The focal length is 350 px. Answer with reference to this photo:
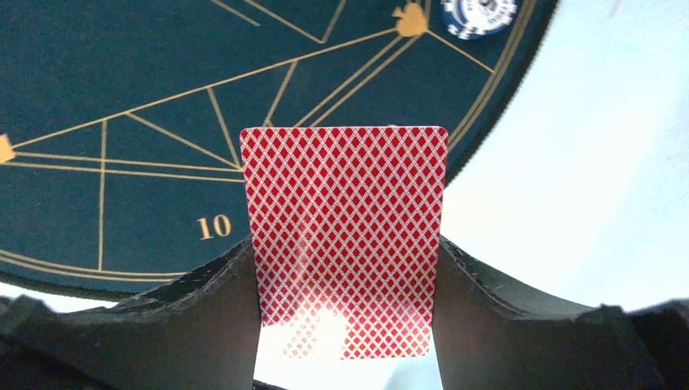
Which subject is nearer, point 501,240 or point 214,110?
point 214,110

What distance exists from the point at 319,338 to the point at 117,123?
0.674 ft

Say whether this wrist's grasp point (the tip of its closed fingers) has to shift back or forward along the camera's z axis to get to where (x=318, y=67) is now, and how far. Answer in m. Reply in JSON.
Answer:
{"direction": "forward", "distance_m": 0.090}

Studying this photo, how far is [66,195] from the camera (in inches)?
9.42

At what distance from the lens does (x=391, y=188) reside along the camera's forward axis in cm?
11.0

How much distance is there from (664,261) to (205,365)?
38.9 cm

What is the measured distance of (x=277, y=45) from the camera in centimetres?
23.3

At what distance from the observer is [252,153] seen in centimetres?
10.7

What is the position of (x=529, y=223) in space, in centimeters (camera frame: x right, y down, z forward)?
(14.9, 2.3, 28.5)

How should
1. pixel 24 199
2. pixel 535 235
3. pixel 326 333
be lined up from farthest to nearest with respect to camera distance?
pixel 535 235
pixel 24 199
pixel 326 333

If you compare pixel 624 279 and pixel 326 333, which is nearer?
pixel 326 333

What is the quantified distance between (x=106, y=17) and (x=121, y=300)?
0.196 meters

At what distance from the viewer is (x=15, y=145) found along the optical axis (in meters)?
0.229

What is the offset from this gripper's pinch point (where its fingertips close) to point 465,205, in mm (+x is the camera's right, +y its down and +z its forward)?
(94, -10, 126)

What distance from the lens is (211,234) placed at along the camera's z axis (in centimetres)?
25.6

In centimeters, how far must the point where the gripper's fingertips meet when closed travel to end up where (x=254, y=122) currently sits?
13.2

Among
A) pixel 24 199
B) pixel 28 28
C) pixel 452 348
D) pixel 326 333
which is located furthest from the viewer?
pixel 24 199

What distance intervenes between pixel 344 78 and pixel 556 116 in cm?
16.7

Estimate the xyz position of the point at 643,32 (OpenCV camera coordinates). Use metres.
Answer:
(0.223, -0.123, 0.261)

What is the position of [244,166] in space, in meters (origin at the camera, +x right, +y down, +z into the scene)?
(-0.032, -0.009, 0.108)

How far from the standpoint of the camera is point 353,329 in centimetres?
12.5

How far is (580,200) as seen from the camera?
11.25 inches

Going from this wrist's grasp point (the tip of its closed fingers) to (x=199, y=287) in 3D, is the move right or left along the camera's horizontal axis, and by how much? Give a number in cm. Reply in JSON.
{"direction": "left", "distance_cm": 3.6}

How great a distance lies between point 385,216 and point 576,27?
0.249 metres

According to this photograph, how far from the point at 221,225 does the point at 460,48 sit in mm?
213

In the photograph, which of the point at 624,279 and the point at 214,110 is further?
the point at 624,279

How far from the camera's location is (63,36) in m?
0.219
